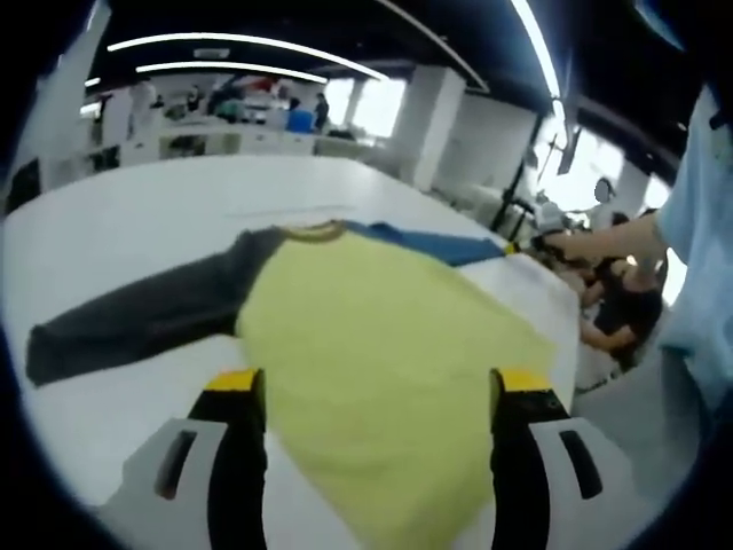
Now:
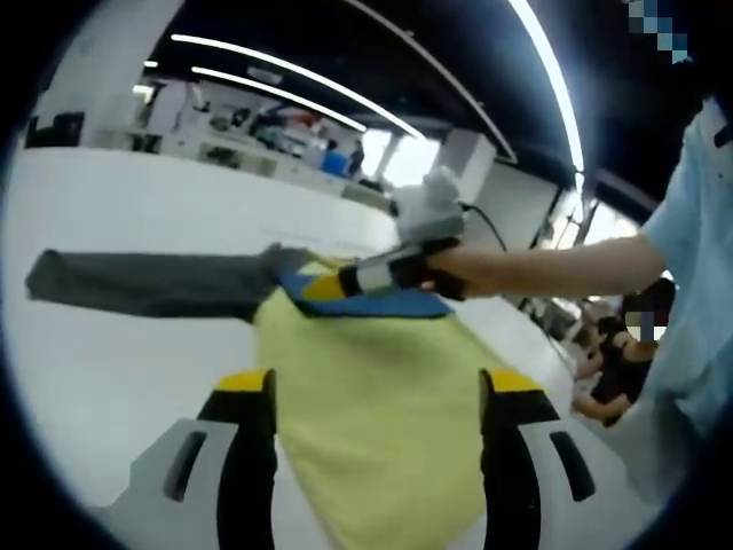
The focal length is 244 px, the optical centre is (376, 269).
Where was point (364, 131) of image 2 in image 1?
[326, 82]
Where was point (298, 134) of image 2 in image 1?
[258, 101]
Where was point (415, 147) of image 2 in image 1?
[380, 89]
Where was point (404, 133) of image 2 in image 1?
[367, 77]
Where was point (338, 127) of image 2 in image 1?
[298, 84]
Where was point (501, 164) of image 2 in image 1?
[472, 95]
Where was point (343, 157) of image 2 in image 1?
[307, 113]
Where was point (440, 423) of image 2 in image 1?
[447, 398]
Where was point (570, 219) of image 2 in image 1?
[553, 145]
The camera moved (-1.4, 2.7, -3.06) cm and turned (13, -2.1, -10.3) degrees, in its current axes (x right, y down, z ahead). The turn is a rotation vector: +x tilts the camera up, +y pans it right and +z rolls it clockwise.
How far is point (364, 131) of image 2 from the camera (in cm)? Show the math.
Match in image 1: (326, 82)
Lens distortion: too large to triangulate
Depth ≈ 552.8 cm
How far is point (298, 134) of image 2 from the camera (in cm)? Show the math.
Match in image 1: (258, 101)
Lens distortion: too large to triangulate
Depth ≈ 502.0 cm
